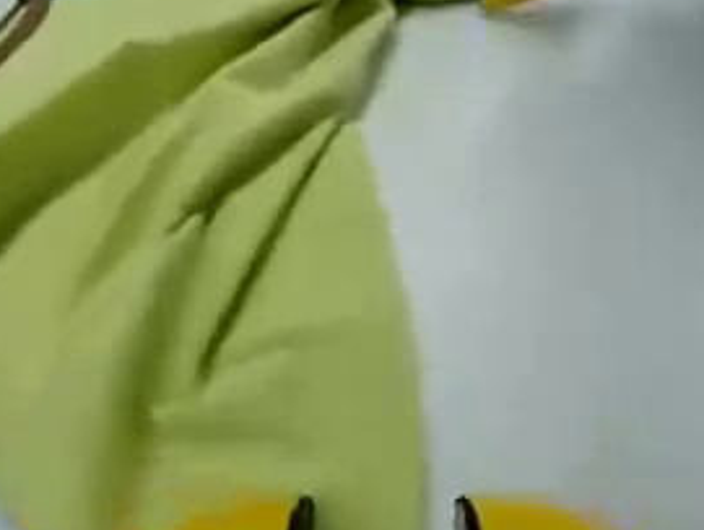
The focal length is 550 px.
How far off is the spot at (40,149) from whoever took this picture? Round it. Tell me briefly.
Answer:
Looking through the camera, the spot at (40,149) is about 18 cm away.
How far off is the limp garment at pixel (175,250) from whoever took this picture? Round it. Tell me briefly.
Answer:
Looking through the camera, the limp garment at pixel (175,250) is about 16 cm away.
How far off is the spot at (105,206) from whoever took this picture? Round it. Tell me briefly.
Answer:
Looking through the camera, the spot at (105,206) is about 18 cm away.
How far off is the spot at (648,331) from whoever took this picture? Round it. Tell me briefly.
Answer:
Looking through the camera, the spot at (648,331) is about 14 cm away.
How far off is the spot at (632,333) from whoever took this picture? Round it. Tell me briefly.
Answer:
Looking through the camera, the spot at (632,333) is about 14 cm away.
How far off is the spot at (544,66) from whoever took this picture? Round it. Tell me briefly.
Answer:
Looking through the camera, the spot at (544,66) is about 22 cm away.
